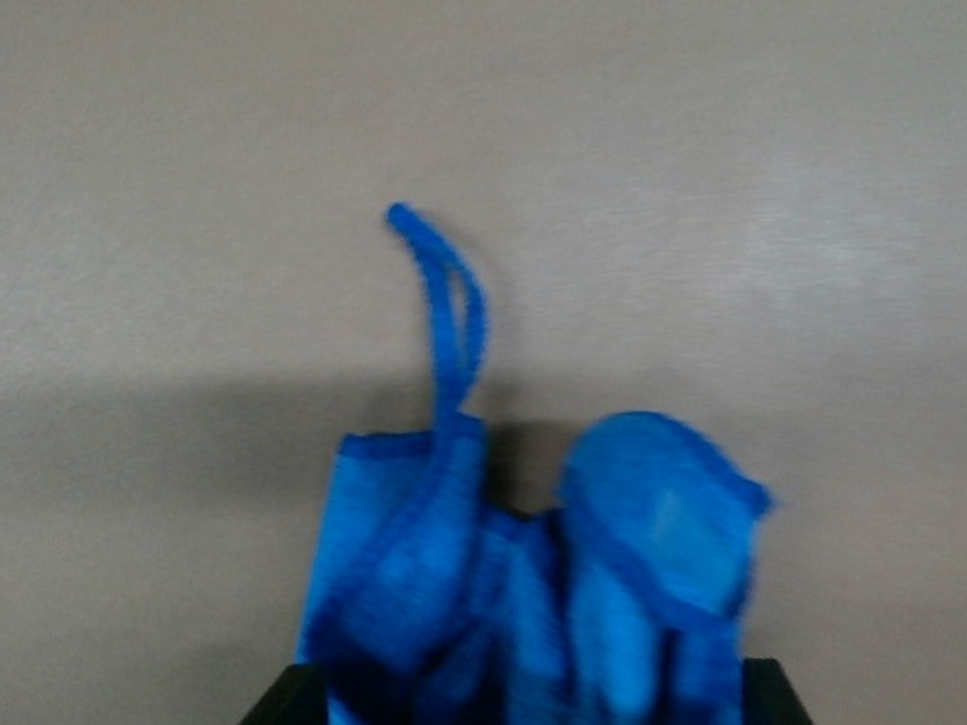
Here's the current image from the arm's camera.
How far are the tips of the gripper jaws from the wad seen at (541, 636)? 2.8 cm
